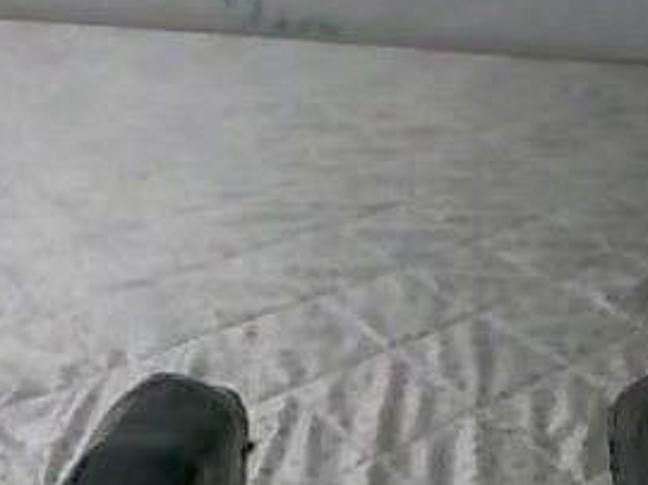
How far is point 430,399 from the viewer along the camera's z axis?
70.9 cm

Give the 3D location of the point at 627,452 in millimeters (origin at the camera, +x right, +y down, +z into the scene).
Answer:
(32, 22, 100)

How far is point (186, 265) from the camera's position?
0.868 metres

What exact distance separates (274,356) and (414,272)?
0.578ft

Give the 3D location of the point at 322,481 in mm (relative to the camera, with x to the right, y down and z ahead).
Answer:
(-1, 159, 634)

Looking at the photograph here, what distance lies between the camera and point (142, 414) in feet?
0.272

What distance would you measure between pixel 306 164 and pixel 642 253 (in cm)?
36.1

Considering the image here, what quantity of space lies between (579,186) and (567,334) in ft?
0.915

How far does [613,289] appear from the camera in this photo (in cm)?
85.1

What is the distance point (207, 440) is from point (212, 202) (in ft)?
2.951

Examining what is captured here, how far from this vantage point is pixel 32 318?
0.794m

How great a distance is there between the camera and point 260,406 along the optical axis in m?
0.701

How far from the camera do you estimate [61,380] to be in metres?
0.722

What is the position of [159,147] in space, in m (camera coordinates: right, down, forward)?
(-0.178, -0.100, 1.082)

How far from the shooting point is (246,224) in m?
0.936

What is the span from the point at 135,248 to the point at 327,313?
0.199 meters

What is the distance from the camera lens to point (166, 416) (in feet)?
0.270
